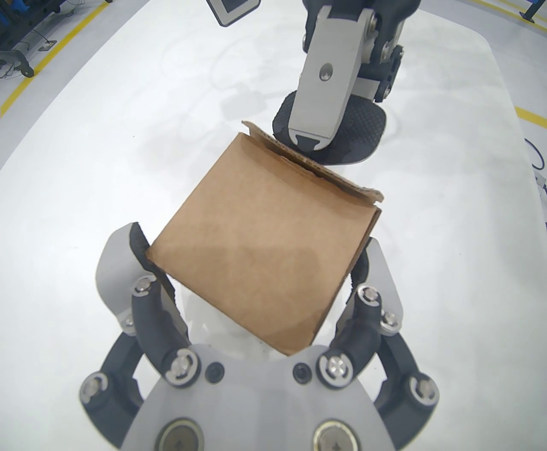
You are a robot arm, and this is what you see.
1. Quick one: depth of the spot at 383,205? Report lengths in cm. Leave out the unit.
19.4
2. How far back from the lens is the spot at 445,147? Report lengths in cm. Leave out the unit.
22.2
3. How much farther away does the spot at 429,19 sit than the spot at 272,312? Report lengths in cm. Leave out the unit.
23.6
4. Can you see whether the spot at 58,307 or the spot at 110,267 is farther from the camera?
spot at 58,307
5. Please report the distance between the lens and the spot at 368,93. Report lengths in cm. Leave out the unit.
10.0
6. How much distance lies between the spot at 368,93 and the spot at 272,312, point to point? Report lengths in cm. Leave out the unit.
11.5
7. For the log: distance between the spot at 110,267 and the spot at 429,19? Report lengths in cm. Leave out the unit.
58.8
